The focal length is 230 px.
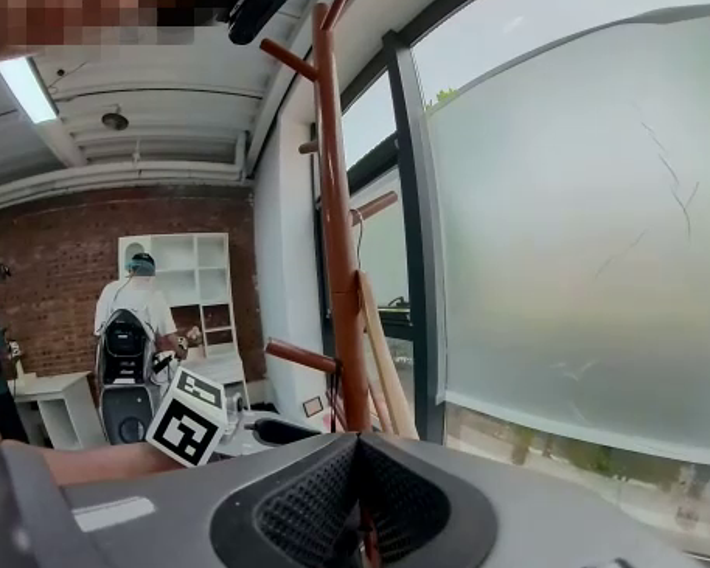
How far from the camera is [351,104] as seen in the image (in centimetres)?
146.0

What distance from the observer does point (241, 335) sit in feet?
7.90

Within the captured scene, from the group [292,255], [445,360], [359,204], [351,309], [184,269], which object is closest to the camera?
[351,309]

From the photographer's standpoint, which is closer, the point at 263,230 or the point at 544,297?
the point at 544,297

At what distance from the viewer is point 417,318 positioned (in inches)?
35.59

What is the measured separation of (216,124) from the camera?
1.87 metres

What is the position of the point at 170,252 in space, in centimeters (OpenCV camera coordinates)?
(-171.6, -33.7, 188.2)

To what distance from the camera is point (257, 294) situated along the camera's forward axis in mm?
2537

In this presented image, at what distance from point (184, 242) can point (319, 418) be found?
6.533 ft

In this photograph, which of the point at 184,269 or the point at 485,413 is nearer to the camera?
the point at 485,413

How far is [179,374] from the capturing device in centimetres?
19.9

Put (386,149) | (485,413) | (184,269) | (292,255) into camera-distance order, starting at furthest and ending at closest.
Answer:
(184,269)
(292,255)
(386,149)
(485,413)

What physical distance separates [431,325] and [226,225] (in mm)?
2435

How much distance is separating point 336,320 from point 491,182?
0.80 meters

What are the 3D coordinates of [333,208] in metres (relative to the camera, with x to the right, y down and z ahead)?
(-0.025, -0.087, 0.266)

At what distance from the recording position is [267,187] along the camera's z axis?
1.93 meters

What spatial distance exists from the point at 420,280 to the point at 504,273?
1.009ft

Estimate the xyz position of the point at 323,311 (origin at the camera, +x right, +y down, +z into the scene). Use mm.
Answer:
(-228, 197, 1697)

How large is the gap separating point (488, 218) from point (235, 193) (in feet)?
8.59

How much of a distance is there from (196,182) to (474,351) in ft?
9.54

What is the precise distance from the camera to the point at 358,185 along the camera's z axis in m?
1.34

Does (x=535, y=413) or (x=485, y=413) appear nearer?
(x=535, y=413)

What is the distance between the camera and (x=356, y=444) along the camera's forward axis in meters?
0.09
